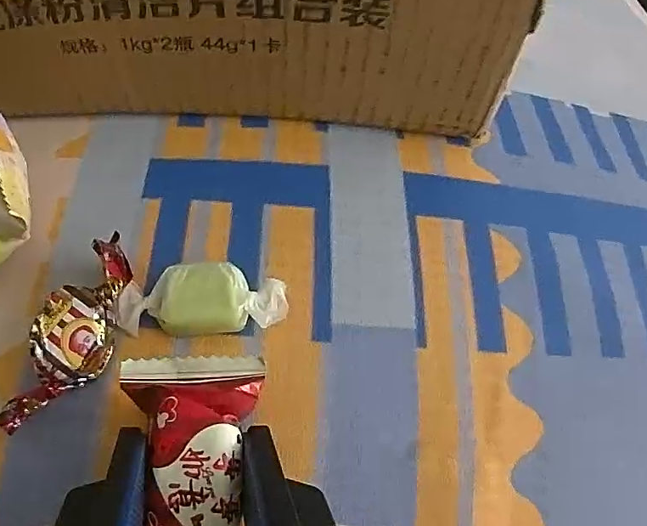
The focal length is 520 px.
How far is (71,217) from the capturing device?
15.8cm

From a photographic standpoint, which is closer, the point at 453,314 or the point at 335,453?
the point at 335,453

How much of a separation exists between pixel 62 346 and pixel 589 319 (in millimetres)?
163

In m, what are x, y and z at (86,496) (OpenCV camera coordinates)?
(-0.042, 0.043, 0.082)

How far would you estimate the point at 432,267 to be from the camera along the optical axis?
0.163 metres

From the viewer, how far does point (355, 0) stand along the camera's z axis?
0.452 ft

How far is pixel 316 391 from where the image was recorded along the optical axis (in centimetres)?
13.9

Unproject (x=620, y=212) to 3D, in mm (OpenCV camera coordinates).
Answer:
(122, -22, 187)

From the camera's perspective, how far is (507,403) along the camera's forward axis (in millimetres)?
143

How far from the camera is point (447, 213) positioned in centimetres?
17.4

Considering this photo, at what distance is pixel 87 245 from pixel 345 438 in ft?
0.325

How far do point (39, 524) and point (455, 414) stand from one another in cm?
11.8

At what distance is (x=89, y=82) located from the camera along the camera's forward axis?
0.164m

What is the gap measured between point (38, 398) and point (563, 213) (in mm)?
184

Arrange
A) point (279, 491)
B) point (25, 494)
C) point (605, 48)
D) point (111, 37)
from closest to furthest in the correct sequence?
point (279, 491)
point (25, 494)
point (111, 37)
point (605, 48)

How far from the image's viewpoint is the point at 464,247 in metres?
0.168

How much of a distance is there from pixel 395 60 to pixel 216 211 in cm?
7.6

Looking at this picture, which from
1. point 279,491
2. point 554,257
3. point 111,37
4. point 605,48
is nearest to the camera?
point 279,491

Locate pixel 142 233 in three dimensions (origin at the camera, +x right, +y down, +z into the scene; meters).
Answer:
(-0.057, -0.010, 0.158)

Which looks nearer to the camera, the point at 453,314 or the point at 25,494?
the point at 25,494

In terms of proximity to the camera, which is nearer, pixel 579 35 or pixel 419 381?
pixel 419 381

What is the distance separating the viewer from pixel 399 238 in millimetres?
167

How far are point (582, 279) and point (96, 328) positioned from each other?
6.15 inches
